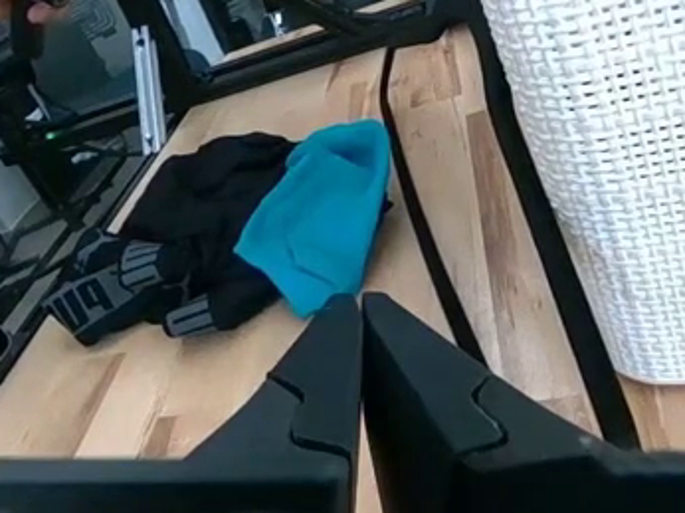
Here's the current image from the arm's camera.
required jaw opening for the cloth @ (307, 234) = 0.07 meters.
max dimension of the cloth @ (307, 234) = 0.12 meters.
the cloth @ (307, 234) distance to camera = 0.38 meters.
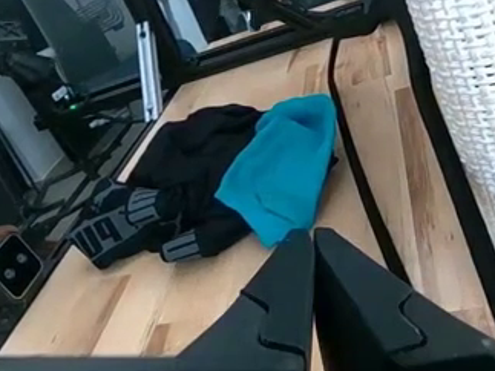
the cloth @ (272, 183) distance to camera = 0.38 meters.
